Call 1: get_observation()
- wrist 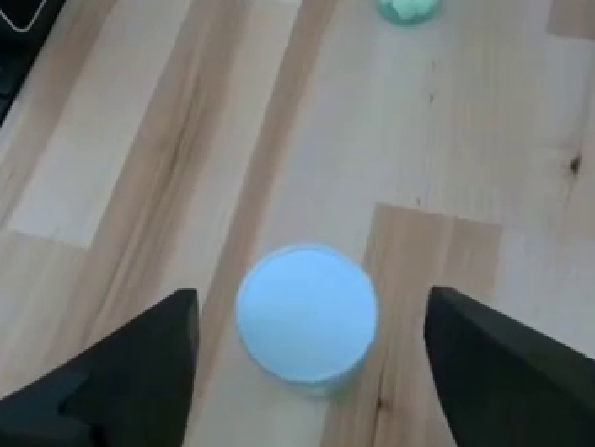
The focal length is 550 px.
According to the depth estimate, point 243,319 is 101 millimeters from the camera.
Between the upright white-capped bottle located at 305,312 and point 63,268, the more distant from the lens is point 63,268.
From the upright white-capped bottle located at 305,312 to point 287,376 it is 12 millimeters.
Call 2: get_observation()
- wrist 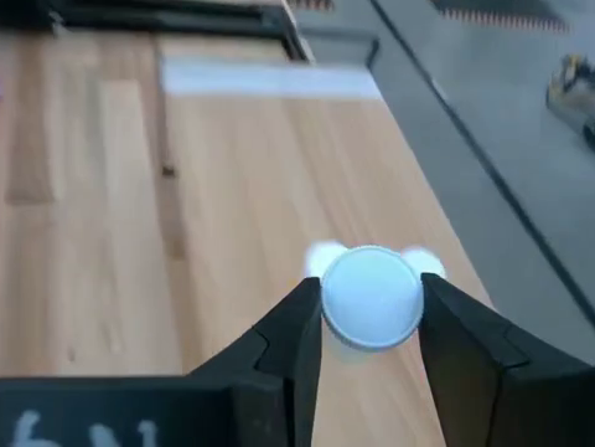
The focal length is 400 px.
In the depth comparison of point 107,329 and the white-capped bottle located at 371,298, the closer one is the white-capped bottle located at 371,298.
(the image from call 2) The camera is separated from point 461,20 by 2937 millimeters.
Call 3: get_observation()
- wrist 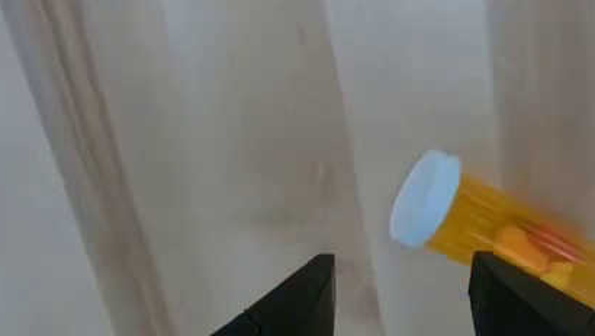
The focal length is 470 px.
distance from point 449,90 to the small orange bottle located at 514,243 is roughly 50 millimeters
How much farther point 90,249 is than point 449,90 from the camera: 22 millimeters.
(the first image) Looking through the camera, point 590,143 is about 175 millimeters away.
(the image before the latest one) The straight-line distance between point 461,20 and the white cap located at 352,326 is 3457 millimeters.
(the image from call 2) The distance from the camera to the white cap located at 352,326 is 99 millimeters.
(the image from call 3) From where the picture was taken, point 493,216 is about 134 millimeters away.
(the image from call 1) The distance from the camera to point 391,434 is 149 millimeters.
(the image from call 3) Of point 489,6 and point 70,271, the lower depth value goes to point 489,6.
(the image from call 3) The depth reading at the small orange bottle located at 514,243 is 133 millimeters.
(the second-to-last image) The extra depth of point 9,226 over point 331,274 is 278 millimeters.
